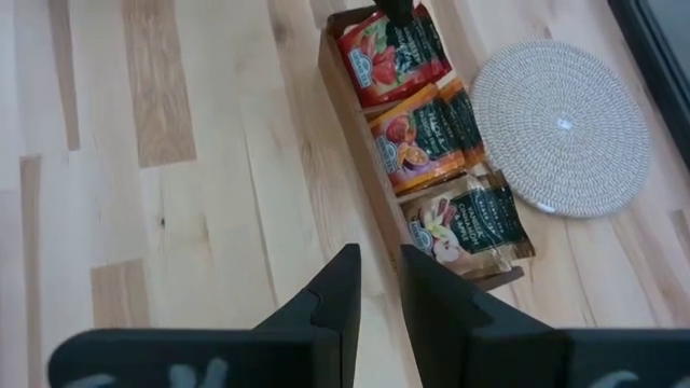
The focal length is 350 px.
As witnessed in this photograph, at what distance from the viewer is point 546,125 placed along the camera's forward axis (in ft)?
1.155

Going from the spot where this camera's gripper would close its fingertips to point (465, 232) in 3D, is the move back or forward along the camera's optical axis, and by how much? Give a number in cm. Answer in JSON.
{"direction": "forward", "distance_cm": 14.4}

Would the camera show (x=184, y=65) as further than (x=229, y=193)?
Yes

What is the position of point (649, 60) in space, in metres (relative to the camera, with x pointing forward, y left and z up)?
(0.389, -0.339, 0.152)

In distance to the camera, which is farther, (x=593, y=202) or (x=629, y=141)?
(x=629, y=141)

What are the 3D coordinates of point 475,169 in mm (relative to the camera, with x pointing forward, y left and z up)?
(260, -96, 20)

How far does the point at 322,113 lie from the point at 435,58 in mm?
110

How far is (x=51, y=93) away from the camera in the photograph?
0.971 feet

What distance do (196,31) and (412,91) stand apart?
21.3 cm

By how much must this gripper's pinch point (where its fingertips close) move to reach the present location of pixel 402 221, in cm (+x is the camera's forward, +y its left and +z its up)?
(15.5, -3.2, 0.0)

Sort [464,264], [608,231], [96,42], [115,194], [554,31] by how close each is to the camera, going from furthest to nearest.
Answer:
[554,31] → [608,231] → [96,42] → [115,194] → [464,264]

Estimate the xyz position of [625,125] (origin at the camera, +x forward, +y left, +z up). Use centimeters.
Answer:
(36.7, -29.5, 7.5)

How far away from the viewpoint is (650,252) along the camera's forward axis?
34.1cm

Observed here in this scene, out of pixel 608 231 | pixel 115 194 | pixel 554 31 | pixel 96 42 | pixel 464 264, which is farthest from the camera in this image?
pixel 554 31

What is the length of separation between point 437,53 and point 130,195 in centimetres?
27.4

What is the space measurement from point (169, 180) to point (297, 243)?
0.119 metres

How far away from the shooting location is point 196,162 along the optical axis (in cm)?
30.0

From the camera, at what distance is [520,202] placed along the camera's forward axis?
0.334 m

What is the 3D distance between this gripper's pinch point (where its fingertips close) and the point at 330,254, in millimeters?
192

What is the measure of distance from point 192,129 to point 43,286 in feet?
0.531

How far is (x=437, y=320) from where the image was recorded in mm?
73

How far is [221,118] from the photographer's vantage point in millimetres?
312

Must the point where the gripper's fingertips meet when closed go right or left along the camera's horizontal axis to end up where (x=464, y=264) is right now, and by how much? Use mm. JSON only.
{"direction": "right", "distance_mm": 75}

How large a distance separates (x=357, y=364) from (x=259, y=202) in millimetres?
155

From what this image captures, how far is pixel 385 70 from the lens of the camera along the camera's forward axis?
0.941 feet

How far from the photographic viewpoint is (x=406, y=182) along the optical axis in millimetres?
283

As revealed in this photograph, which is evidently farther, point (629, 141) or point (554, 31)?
point (554, 31)
